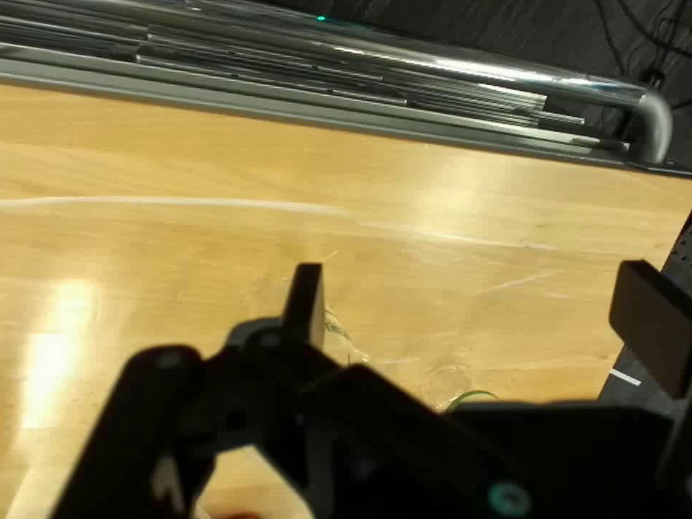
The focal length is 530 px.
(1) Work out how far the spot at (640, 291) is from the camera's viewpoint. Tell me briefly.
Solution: Looks like 14.1 centimetres.
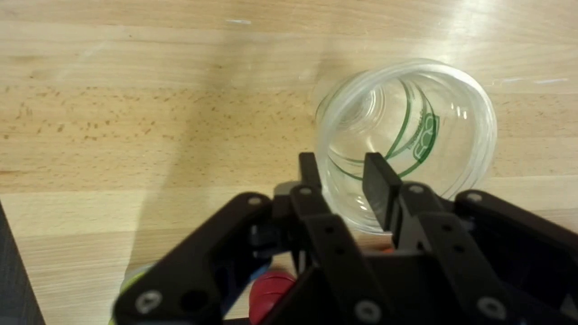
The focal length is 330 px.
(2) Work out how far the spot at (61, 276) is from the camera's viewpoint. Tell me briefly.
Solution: Looks like 30.4 centimetres.
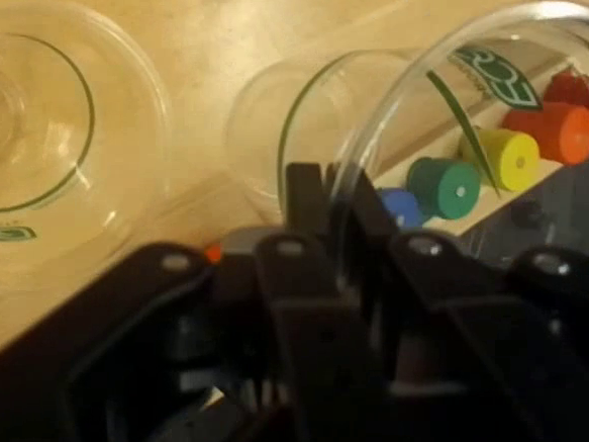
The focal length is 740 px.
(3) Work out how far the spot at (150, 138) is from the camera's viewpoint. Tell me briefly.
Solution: Looks like 36.5 centimetres.
